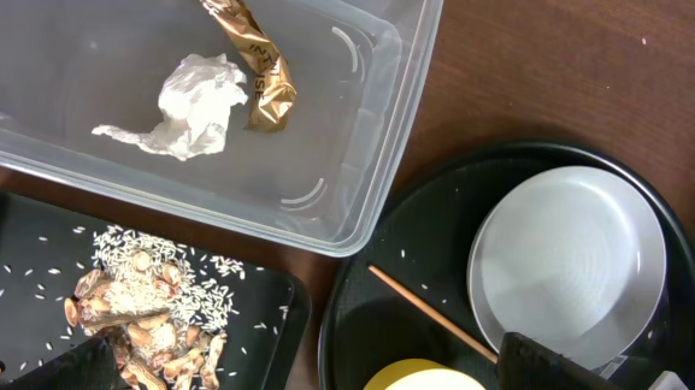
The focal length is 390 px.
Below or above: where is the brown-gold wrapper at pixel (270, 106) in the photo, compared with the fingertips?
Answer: above
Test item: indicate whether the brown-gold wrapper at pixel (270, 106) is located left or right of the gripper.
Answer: left
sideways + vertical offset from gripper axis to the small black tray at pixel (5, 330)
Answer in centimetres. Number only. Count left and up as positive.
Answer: (+24.1, -14.3)
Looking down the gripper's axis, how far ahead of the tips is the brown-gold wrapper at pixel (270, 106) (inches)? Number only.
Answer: 8.8
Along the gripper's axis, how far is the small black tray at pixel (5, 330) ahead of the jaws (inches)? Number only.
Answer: 6.5
